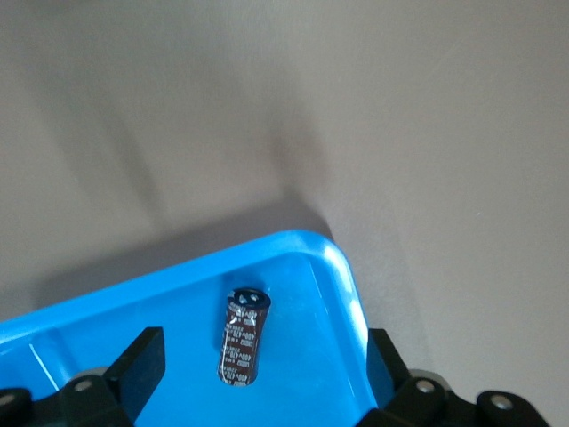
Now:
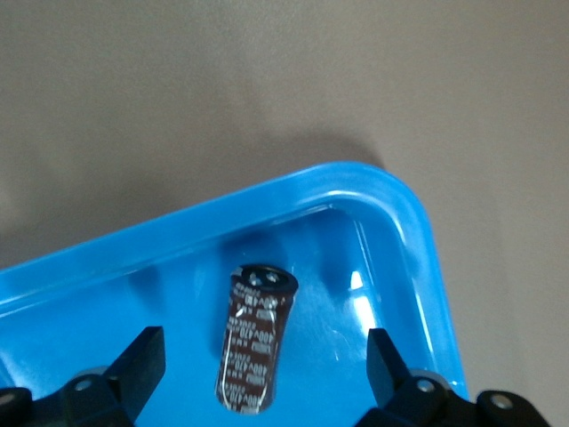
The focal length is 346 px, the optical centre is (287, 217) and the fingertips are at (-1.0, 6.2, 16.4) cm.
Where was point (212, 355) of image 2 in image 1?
[214, 348]
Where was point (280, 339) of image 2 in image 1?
[259, 337]
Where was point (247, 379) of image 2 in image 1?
[238, 363]
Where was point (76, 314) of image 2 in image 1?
[121, 324]
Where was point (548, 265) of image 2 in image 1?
[441, 289]
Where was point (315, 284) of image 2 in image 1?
[283, 301]
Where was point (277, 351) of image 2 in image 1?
[257, 345]
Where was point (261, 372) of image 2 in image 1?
[247, 358]
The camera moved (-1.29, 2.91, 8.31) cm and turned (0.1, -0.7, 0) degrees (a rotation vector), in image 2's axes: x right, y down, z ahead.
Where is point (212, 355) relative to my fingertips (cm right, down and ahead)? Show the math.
In image 1: (214, 348)
Lens distortion: small
With the camera's turn undone = (214, 348) rotated by (-0.1, 0.7, 0) degrees = (218, 348)
Disparity in y = 348 - 355 = -7 px, too small to triangulate
Depth by eye ≈ 17.6 cm
Right of the camera = (x - centre x) × depth / focal length = (212 - 287) × 17.6 / 346 = -3.8 cm
Down from the camera = (y - centre y) × depth / focal length = (355 - 217) × 17.6 / 346 = 7.0 cm
From the fingertips = (right, down, depth) - fingertips = (-3.8, 7.0, 17.6) - (-1.0, 6.2, 16.4) = (-2.8, 0.8, 1.2) cm
Between the fingers? maybe
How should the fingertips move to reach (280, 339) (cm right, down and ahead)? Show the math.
In image 1: (259, 337)
Lens distortion: small
With the camera's turn undone = (259, 337) rotated by (-0.1, 0.7, 0) degrees = (263, 338)
Disparity in x = 263 - 280 = -17 px
Pixels from centre = 263 - 287 = -24 px
Depth = (focal length × move right - pixels from centre × move ahead) / disparity = (346 × (-1.29) - (-24) × 8.31) / (-17) = (-446.34 - (-199.44)) / (-17) = -246.9 / (-17) = 14.5 cm
Right of the camera = (x - centre x) × depth / focal length = (280 - 287) × 14.5 / 346 = -0.3 cm
Down from the camera = (y - centre y) × depth / focal length = (339 - 217) × 14.5 / 346 = 5.1 cm
From the fingertips = (right, down, depth) - fingertips = (-0.3, 5.1, 14.5) - (-1.0, 6.2, 16.4) = (0.7, -1.1, -1.9) cm
Between the fingers? maybe
